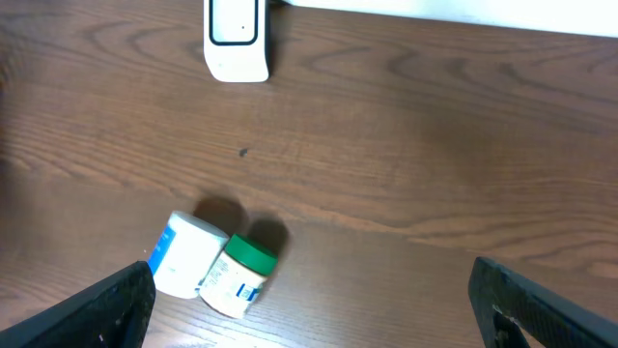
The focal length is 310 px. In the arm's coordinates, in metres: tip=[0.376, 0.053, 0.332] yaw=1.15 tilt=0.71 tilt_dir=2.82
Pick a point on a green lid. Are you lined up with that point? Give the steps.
Green lid: at (243, 249)
Where the gripper would land if lowered straight down: (329, 269)
Offset right in the picture ≈ -0.101 m
Offset up in the picture ≈ 0.024 m
Picture right, in the arm's axes = (cos(yaw), sin(yaw)) = (cos(1.15), sin(1.15)) = (0.408, 0.913)
Picture up, in the arm's axes = (-sin(yaw), cos(yaw)) = (-0.913, 0.408)
Move = offset right * picture right + offset up * picture up = -0.101 * (0.408, 0.913) + 0.024 * (-0.913, 0.408) = (-0.063, -0.082) m
Goal = tip + move = (0.376, 0.053) + (-0.063, -0.082) = (0.313, -0.029) m
Length of the move = sqrt((-0.063)^2 + (-0.082)^2) = 0.103 m
Lined up (within 0.02 m)? 0.103 >= 0.02, so no
